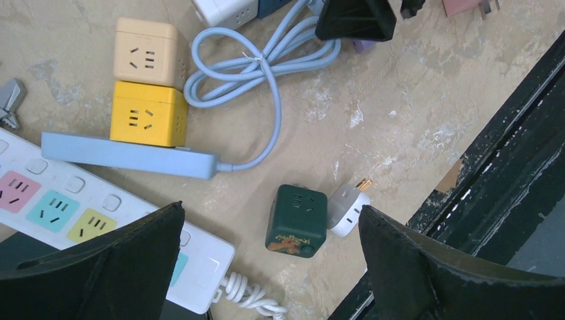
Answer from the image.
**Question:** Which way, left or right, should the white plug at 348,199 be dragged across the image to reach the cream socket block at 152,50?
**Answer:** Left

**Question:** Starting from the cream socket block at 152,50, which way in the image do you go to reach the green cube socket: up or down?
**Answer:** Down

**Question:** To bring the cream socket block at 152,50 to the green cube socket, is the motion to the right or to the left in the image?
**Answer:** Right

**Question:** What vertical direction in the picture is the white plug from the cream socket block at 152,50, up or down?
**Answer:** Down

